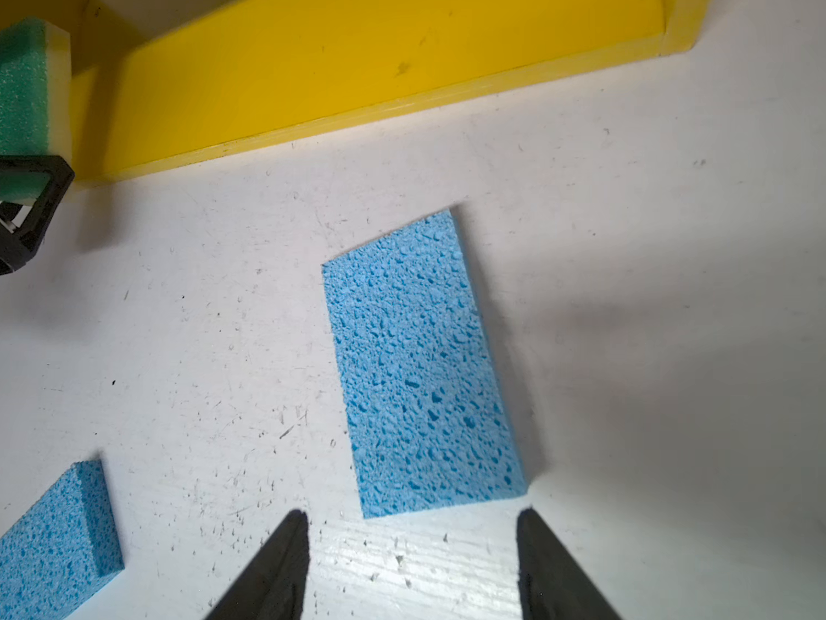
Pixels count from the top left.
Q: To make the blue sponge at (434, 453) bump the green sponge at (27, 50) by a sideways shove, should the shove go leftward or rightward, as the camera sees it?
A: rightward
B: leftward
A: B
Q: If an ultrasonic sensor beside the lens pinged both, which echo would return first: the green sponge at (27, 50) or the blue sponge at (434, 453)?
A: the blue sponge
B: the green sponge
A: A
Q: Looking at this photo, which side of the blue sponge at (434, 453) holds the green sponge at (27, 50), left or right?
A: right
B: left
A: B
Q: Moving straight at a fixed speed, which of the blue sponge at (434, 453) or the green sponge at (27, 50) would take the camera fewer seconds to touch?
A: the green sponge
B: the blue sponge
A: B
